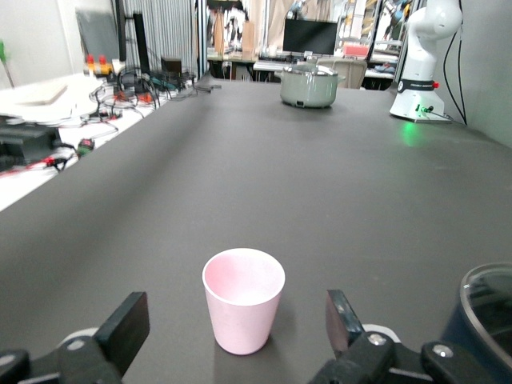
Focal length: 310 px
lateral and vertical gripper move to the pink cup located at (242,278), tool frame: 0.7cm to the left, 3.8cm down.
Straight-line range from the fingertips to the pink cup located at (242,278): 16.2cm.
